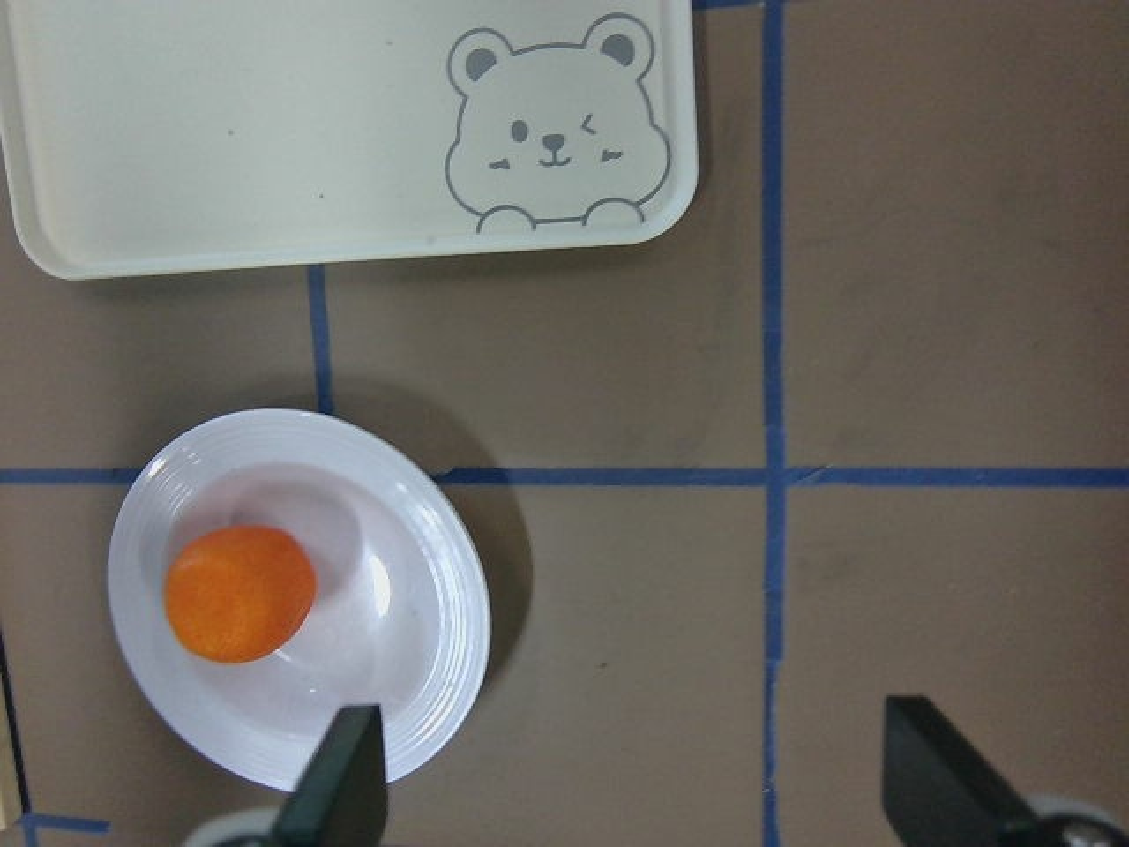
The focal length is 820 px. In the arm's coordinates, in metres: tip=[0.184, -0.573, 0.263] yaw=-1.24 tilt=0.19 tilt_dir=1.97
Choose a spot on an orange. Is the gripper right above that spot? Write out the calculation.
Orange: at (240, 586)
Spot straight below the gripper: (691, 465)
Gap right in the picture ≈ -0.226 m
Gap up in the picture ≈ -0.055 m
Picture right, in the arm's axes = (cos(yaw), sin(yaw)) = (cos(-1.24), sin(-1.24)) = (0.325, -0.946)
Picture up, in the arm's axes = (-sin(yaw), cos(yaw)) = (0.946, 0.325)
Move = gap right × picture right + gap up × picture up = -0.226 × (0.325, -0.946) + (-0.055) × (0.946, 0.325) = (-0.125, 0.196) m
Target = tip + move = (0.184, -0.573) + (-0.125, 0.196) = (0.059, -0.377) m
Length of the move = √((-0.125)² + 0.196²) = 0.232 m
Lined up (within 0.02 m)? 0.232 ≥ 0.02, so no
